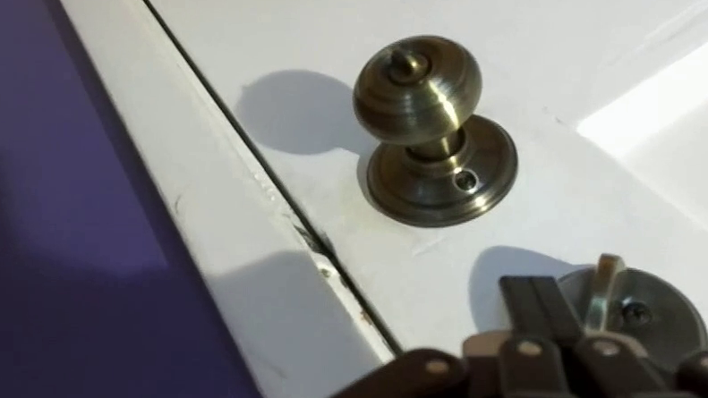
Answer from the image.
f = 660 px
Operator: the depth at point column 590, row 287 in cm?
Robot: roughly 22.8 cm
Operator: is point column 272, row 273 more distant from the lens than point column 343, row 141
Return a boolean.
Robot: false
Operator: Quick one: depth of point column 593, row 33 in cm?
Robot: roughly 34.4 cm
